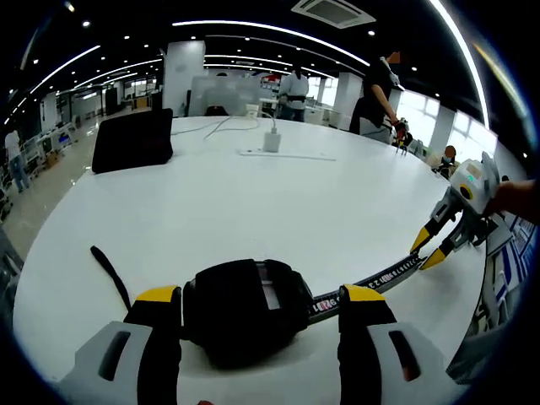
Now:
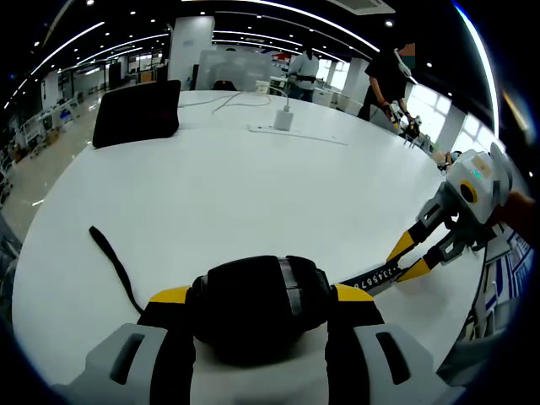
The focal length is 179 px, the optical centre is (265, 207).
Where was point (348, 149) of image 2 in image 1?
[338, 164]
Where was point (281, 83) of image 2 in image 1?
[273, 105]
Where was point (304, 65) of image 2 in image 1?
[293, 85]
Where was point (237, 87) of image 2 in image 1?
[228, 111]
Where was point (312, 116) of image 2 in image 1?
[300, 136]
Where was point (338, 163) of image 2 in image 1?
[327, 178]
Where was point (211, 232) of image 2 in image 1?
[202, 250]
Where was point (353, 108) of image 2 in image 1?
[345, 123]
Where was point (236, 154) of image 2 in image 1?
[226, 178]
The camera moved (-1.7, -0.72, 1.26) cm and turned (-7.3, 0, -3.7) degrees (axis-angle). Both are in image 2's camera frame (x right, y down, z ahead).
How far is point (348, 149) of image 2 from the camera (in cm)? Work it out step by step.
Same point in image 1: (338, 164)
Lens distortion: too large to triangulate
Depth by eye ≈ 47.3 cm
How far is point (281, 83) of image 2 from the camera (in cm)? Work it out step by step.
Same point in image 1: (273, 105)
Lens distortion: too large to triangulate
Depth by eye ≈ 279.4 cm
